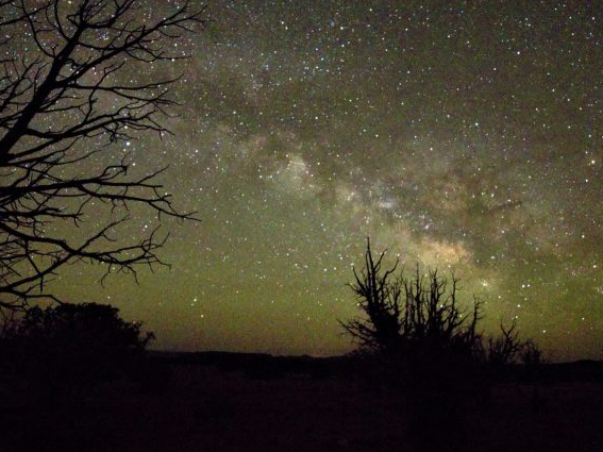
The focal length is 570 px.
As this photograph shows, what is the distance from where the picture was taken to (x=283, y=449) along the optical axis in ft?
33.4

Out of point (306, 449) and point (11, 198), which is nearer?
point (11, 198)

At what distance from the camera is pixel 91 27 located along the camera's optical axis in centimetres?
373

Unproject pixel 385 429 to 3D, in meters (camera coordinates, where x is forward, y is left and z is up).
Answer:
(12.25, -1.82, -4.37)

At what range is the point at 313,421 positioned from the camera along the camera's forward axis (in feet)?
45.8

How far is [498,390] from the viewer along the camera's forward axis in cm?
2345

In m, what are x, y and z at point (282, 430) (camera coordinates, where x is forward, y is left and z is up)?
(12.53, 0.41, -4.47)

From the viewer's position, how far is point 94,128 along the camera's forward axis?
3570mm

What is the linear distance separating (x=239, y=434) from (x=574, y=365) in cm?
5202

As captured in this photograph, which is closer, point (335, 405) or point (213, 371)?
point (335, 405)

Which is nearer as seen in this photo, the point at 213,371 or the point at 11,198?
the point at 11,198

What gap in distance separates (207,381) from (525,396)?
15.7 m

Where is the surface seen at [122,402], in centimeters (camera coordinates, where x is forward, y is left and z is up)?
(1839, 568, -562)

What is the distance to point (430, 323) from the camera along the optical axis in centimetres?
1066

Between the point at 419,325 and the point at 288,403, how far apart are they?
922 cm

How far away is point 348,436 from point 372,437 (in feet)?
1.73

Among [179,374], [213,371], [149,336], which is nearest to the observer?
[149,336]

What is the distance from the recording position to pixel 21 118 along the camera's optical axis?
3.43 metres

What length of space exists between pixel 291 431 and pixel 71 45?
10467 millimetres

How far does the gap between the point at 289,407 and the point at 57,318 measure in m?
11.8

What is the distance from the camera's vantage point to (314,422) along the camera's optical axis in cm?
1376

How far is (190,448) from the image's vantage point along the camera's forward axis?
10535 mm

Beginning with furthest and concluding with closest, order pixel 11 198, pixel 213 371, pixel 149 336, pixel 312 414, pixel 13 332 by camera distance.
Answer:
pixel 213 371 > pixel 149 336 > pixel 312 414 > pixel 13 332 > pixel 11 198
